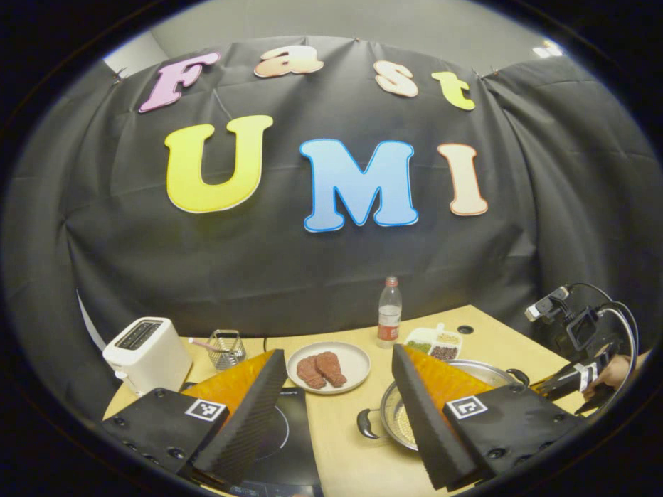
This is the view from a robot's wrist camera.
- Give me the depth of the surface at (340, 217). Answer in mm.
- 632 millimetres
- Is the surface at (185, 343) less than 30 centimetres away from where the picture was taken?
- nope
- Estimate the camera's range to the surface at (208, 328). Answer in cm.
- 64.0 centimetres
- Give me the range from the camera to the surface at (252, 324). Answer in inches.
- 26.1 inches
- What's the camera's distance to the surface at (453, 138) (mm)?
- 652 millimetres
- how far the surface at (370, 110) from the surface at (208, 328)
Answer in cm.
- 96.8 centimetres
